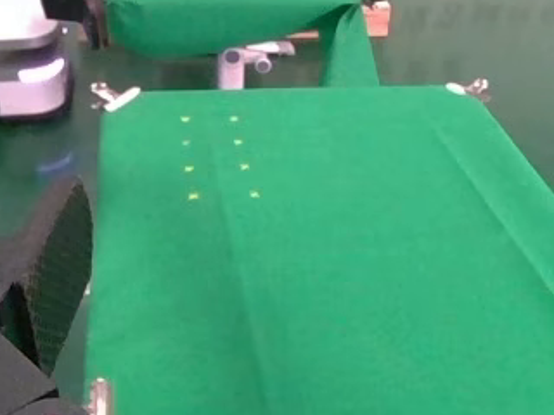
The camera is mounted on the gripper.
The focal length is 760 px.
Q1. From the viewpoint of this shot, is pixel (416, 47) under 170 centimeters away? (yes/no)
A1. No

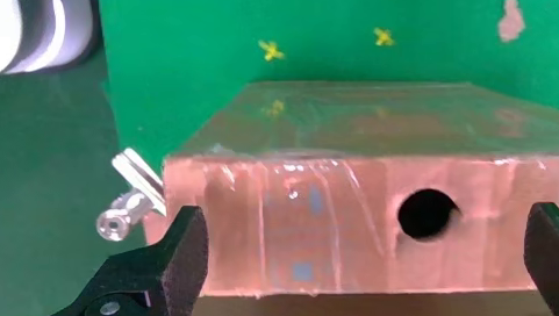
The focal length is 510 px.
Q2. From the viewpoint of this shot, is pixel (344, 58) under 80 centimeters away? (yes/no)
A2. Yes

